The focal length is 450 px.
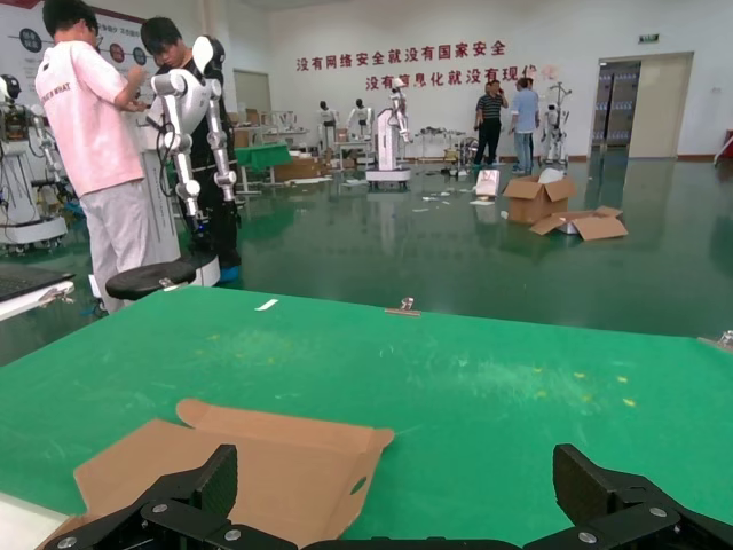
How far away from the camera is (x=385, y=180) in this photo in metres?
5.906

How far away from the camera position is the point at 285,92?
22.531 feet

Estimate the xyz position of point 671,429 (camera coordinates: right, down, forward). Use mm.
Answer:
(373, 187, 546)

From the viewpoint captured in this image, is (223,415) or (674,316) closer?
(223,415)

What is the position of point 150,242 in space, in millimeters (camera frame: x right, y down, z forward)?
(-1202, -191, 2462)

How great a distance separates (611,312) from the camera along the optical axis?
88.27 inches

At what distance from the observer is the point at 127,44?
568.8cm

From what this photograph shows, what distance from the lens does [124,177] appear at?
218.5 centimetres

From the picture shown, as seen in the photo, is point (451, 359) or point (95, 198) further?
point (95, 198)

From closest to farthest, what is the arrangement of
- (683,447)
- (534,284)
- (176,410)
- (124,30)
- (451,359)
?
1. (683,447)
2. (176,410)
3. (451,359)
4. (534,284)
5. (124,30)

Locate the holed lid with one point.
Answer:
[242,460]

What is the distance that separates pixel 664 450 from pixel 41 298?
4.490 ft

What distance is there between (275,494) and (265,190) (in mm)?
5891

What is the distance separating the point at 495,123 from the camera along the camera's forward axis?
5640 millimetres

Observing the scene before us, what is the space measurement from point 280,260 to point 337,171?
380.7 centimetres

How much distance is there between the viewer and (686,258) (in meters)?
2.828

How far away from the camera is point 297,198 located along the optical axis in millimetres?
5425

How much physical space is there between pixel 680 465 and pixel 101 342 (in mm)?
925
